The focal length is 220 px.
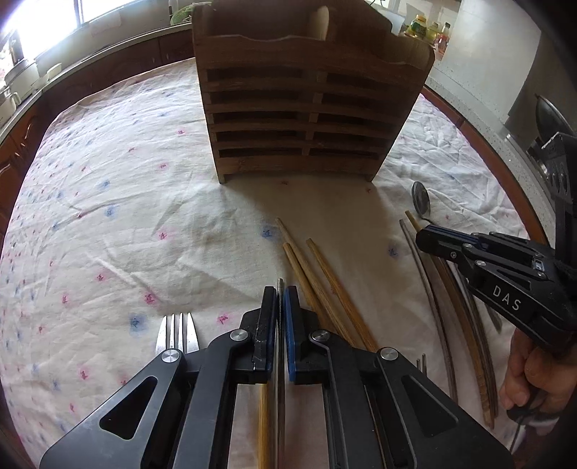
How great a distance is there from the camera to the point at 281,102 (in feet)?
0.390

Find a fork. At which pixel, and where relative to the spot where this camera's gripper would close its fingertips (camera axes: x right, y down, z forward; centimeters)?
(192, 338), offset (-4.9, 2.4, -1.7)

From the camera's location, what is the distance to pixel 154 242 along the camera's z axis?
143 mm

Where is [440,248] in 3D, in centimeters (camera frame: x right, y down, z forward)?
(12.0, 0.9, 13.1)

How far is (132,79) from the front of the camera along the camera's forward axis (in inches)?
10.66

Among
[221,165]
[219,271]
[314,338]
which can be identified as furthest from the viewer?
[221,165]

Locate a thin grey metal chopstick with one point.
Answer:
(280, 287)

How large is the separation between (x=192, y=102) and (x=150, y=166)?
12.6cm

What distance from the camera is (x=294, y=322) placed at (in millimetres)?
86

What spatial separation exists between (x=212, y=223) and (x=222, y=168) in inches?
1.73

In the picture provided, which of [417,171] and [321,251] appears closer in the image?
[321,251]

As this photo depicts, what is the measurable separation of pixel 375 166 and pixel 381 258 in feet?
0.269

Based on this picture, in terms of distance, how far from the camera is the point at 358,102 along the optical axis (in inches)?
4.75

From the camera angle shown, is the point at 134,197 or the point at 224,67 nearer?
the point at 224,67

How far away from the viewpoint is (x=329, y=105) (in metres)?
0.122

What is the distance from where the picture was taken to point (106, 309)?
0.377 feet

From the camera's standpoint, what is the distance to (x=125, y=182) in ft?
0.555

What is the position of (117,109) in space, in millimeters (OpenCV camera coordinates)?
(-255, -203, 241)

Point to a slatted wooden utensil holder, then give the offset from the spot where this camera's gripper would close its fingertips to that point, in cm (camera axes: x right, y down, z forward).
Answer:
(307,108), offset (1.9, -11.6, -0.6)

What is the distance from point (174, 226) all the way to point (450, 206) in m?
0.270
